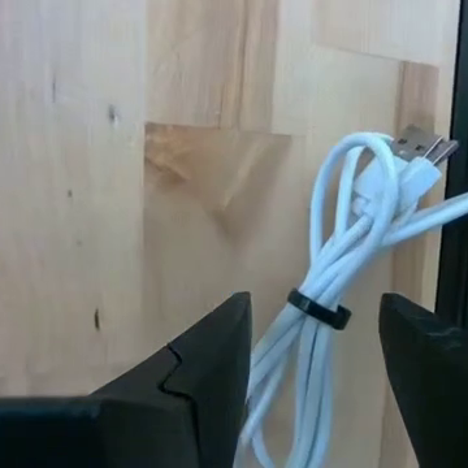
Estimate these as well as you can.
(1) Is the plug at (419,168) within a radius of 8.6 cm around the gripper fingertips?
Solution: Yes
